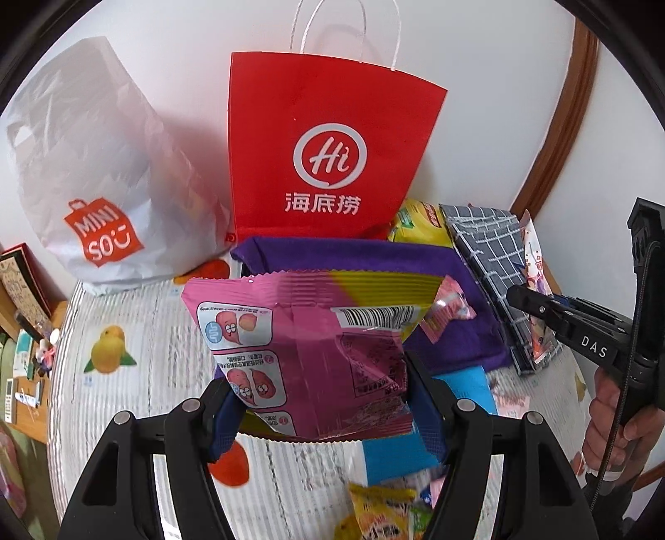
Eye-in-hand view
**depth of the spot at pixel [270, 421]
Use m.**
about 0.091 m

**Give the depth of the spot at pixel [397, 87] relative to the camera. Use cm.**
about 19.6 cm

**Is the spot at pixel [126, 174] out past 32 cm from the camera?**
no

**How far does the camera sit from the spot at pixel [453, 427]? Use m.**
about 0.066 m

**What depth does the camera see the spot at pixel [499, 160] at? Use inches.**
about 17.0 in

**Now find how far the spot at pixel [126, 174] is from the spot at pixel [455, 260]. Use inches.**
about 17.9 in

